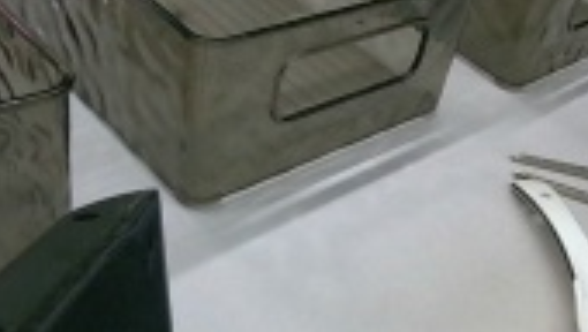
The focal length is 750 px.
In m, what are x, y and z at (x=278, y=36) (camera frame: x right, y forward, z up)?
(-0.005, 0.269, 0.046)

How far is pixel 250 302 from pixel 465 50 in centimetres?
22.2

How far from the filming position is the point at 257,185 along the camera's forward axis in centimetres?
31.8

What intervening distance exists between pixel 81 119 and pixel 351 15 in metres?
0.127

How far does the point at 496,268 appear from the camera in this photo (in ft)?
0.978

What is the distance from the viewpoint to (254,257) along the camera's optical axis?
28.6 centimetres

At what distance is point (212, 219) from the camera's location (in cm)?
29.9

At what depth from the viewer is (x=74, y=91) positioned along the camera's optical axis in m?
0.346

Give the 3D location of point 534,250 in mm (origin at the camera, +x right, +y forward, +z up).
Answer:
(103, 310, -36)

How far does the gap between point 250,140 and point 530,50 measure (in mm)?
180

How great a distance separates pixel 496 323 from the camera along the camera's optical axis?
0.275 m

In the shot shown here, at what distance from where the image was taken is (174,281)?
27.3cm

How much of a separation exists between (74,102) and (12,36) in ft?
0.304

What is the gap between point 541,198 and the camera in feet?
1.061

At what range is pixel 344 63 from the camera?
392mm

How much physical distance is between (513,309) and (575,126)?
14.9 cm

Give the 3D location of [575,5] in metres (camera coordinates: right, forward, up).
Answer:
(0.153, 0.392, 0.088)

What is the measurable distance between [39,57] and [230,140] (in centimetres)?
7.6
